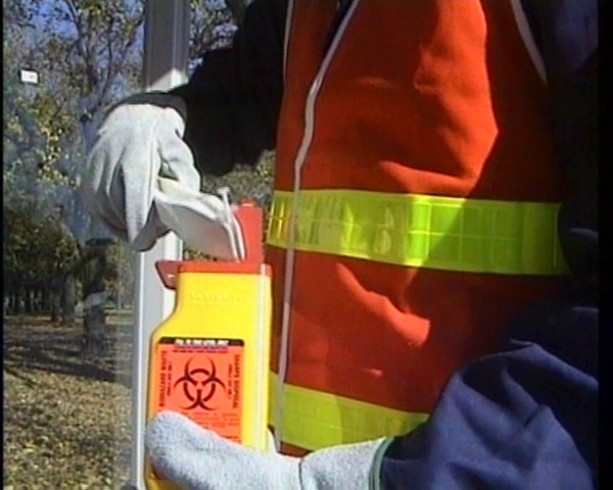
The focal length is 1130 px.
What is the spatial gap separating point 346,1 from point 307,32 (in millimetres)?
53

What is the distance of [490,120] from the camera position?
0.73m

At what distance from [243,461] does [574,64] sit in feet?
1.01

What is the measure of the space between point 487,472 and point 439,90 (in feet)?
0.84

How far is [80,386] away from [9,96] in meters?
0.30

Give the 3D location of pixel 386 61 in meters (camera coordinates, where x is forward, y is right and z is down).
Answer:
(0.78, 0.06, -0.13)

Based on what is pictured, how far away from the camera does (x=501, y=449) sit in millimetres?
637

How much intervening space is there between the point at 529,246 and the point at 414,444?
5.9 inches

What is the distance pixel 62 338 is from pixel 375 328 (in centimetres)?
31

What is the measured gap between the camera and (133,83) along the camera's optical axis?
973 mm

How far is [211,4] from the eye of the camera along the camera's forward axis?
94cm

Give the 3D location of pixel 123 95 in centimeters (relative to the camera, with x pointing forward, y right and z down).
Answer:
(93, -15, -12)

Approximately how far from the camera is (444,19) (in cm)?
74

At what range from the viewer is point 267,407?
30.7 inches

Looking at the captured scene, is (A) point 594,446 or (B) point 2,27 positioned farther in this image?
(B) point 2,27

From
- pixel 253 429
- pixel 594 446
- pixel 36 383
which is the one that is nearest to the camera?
pixel 594 446

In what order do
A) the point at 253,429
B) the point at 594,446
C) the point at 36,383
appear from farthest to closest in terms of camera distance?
the point at 36,383, the point at 253,429, the point at 594,446

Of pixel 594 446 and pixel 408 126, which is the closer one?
pixel 594 446

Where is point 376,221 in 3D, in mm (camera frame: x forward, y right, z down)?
(764, 47, -16)

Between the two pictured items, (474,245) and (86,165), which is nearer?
(474,245)

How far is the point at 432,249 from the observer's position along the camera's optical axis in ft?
2.42

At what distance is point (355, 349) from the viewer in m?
0.77

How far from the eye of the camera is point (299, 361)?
2.65 ft
